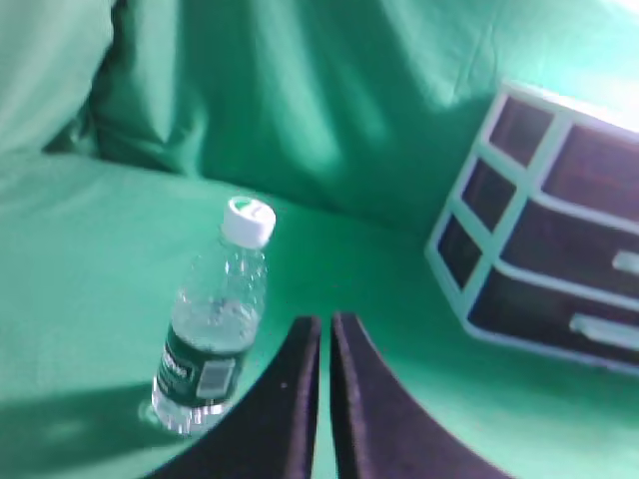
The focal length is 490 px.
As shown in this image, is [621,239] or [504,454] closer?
[504,454]

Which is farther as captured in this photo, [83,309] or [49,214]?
[49,214]

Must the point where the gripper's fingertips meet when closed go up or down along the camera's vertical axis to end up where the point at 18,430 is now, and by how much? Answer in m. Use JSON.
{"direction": "down", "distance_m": 0.105}

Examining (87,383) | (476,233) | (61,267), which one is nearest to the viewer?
(87,383)

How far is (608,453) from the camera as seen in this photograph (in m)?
0.484

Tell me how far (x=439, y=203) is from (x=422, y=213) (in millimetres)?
32

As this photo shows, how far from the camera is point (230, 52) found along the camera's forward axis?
683 mm

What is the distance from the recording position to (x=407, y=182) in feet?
2.568

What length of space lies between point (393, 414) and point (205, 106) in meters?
0.695

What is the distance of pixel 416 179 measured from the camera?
2.562ft

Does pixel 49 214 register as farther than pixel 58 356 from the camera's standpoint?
Yes

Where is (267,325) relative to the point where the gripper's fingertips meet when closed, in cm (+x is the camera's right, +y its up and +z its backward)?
(-5.6, -7.4, -38.3)

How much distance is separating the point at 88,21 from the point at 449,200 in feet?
1.829

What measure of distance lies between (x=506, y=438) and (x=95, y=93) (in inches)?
25.91

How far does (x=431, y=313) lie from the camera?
0.633 meters

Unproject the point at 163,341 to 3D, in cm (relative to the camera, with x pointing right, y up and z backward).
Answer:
(-14.0, -10.6, -44.1)

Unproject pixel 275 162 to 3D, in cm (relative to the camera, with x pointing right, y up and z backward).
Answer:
(-6.8, 9.3, -75.1)

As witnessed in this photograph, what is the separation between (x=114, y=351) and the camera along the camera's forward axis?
0.413 m

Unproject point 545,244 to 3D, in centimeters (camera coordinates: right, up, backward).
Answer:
(26.0, -2.5, -56.9)

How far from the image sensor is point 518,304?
60.1cm

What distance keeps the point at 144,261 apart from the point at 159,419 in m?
0.221

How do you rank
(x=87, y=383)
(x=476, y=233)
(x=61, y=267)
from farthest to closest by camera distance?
(x=476, y=233), (x=61, y=267), (x=87, y=383)

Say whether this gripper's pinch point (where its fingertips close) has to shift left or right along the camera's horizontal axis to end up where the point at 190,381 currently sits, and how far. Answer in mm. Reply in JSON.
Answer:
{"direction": "left", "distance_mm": 89}

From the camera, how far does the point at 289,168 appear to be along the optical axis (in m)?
0.757

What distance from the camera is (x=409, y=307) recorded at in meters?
0.628

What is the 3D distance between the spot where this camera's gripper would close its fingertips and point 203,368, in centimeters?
23.2

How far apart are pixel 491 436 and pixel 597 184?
0.292 metres
